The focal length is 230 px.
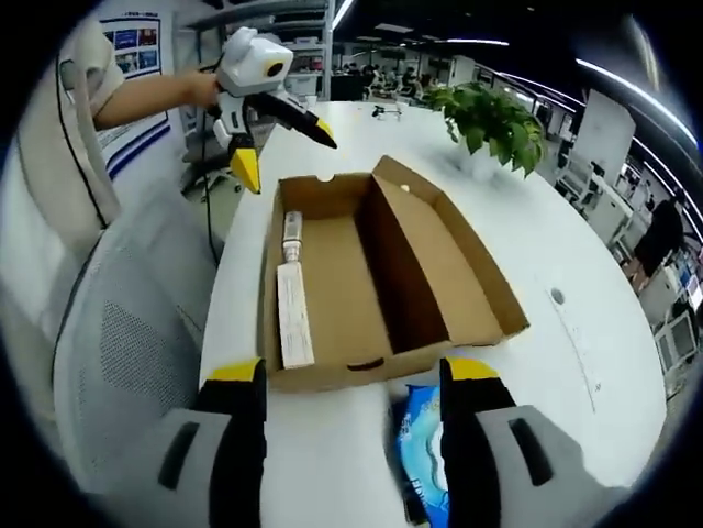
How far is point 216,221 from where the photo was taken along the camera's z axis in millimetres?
1568

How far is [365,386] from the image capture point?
0.740 feet

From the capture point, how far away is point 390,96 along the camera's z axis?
461.5 cm

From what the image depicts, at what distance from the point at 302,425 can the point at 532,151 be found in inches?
29.50

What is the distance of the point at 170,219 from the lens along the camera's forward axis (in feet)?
0.87

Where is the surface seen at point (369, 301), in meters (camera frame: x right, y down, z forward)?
(0.023, 0.055, 0.298)

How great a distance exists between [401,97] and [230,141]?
19.627 feet

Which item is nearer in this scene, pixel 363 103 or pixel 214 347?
pixel 214 347

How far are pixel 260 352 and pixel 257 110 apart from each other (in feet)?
0.99

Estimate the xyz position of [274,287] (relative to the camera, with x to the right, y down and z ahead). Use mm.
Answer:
(-82, 29, 233)

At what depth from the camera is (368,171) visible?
1.845ft

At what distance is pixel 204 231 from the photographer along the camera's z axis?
35.4 cm

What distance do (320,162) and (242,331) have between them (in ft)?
1.60

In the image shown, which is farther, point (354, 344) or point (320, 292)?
point (320, 292)

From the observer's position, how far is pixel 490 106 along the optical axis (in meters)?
0.41

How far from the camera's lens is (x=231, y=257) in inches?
13.34

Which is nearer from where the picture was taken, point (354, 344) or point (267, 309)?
point (267, 309)

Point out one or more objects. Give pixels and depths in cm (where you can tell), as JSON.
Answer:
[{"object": "wipes pack", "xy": [423, 457]}, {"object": "long white strip", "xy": [292, 328], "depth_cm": 20.1}]
